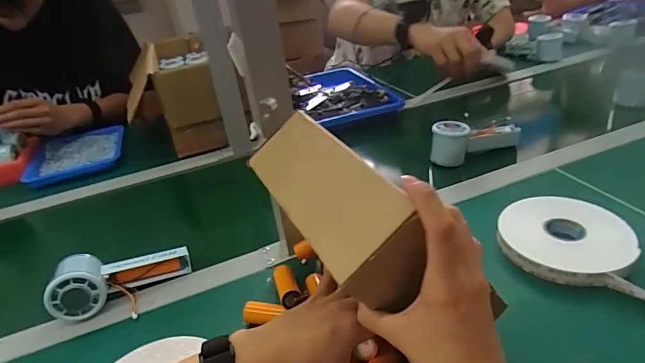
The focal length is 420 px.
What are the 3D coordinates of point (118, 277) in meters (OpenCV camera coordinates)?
(-0.238, 0.112, 0.487)

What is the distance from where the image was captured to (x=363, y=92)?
0.899 meters

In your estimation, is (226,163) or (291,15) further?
(291,15)

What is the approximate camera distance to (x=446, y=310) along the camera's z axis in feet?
0.817

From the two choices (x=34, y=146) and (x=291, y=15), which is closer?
(x=34, y=146)

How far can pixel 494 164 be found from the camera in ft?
2.127

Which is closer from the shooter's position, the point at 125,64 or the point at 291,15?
the point at 125,64

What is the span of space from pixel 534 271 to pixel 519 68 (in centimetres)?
71.9

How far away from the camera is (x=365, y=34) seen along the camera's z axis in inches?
36.62

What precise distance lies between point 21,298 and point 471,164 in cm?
99.2

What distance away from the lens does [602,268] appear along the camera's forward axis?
0.413 meters

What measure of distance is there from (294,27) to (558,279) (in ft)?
8.004

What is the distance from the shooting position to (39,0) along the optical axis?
865mm

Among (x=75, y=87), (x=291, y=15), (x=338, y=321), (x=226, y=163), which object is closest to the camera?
(x=338, y=321)

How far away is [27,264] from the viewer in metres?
0.914

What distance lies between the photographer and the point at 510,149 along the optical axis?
688mm

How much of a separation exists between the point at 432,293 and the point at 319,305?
126 millimetres

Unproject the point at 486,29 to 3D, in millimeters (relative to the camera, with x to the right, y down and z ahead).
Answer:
(433, -401, 1100)

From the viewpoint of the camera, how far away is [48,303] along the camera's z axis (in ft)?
1.457

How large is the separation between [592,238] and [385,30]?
23.66 inches

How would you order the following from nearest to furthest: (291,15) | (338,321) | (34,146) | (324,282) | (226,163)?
(338,321) → (324,282) → (226,163) → (34,146) → (291,15)

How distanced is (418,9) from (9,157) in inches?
33.54

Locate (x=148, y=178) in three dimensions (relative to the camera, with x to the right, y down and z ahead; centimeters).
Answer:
(-32.6, -0.5, 78.1)
